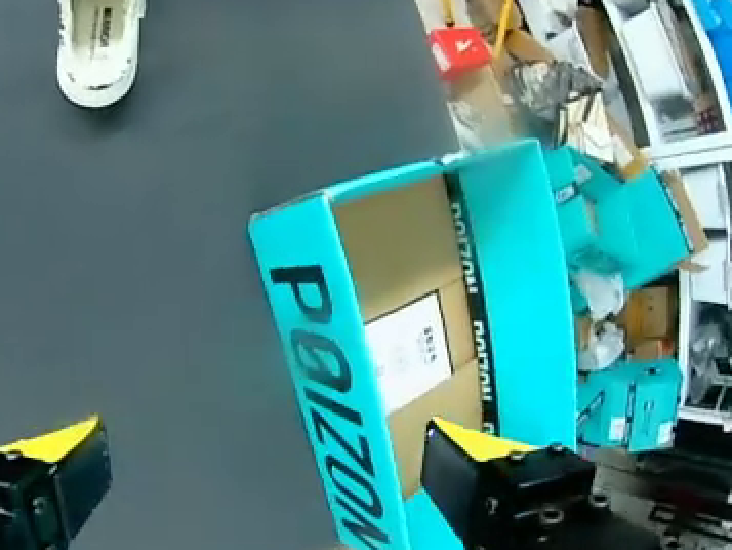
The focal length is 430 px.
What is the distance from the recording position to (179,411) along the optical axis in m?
0.367

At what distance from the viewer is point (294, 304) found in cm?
37.1

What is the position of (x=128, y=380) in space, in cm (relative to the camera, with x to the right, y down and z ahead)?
(-21.3, 9.8, 34.0)

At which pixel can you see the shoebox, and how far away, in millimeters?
(361, 386), 312 millimeters

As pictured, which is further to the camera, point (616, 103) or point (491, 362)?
point (616, 103)

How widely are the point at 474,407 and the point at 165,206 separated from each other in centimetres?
47.7

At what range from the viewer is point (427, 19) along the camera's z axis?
166.6 cm

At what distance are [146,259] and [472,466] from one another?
35.3 cm

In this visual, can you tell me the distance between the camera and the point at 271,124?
0.425 meters

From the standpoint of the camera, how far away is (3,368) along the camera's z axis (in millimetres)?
272

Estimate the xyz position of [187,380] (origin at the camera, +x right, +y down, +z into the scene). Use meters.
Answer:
(-0.165, 0.101, 0.372)

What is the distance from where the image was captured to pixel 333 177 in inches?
18.32

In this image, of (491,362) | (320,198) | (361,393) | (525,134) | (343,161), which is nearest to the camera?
(320,198)

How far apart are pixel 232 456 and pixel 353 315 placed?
225 millimetres

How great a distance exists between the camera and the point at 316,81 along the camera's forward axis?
457 mm

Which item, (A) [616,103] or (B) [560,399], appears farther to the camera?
(A) [616,103]

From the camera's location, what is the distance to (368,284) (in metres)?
0.482

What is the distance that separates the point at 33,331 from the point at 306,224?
0.850 feet
